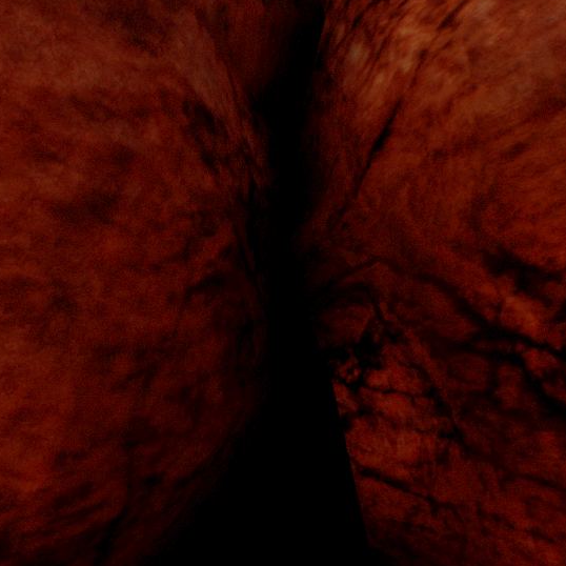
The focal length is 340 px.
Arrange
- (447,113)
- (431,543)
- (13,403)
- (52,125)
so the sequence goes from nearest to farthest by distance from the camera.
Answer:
(13,403)
(52,125)
(447,113)
(431,543)

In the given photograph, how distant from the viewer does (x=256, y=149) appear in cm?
384

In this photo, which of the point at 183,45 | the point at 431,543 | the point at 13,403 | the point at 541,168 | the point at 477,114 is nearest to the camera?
the point at 13,403

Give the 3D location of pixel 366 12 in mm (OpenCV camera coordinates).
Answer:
(934, -3084, 3941)

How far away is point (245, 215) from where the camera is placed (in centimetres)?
355

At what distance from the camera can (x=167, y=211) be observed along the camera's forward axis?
2.50 m

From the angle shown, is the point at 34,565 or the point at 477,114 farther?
the point at 477,114

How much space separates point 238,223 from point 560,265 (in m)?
2.66

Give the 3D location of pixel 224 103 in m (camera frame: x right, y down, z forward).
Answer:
(-0.53, -1.60, 3.00)

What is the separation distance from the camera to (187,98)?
99.4 inches

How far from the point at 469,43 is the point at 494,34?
0.59 ft

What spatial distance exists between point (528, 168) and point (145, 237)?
2.96 metres

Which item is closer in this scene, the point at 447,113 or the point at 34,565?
the point at 34,565

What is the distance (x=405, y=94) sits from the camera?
3527 mm

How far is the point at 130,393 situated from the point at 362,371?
9.44ft

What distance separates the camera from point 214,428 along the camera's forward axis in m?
3.51

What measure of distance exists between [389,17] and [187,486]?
17.7 feet

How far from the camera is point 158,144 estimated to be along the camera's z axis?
2348mm

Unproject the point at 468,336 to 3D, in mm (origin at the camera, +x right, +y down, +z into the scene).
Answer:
(1833, 534, 3482)

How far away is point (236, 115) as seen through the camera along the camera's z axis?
3259 mm

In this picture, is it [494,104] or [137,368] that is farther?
[494,104]

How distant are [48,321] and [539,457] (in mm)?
4086

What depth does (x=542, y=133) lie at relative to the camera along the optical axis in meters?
2.70
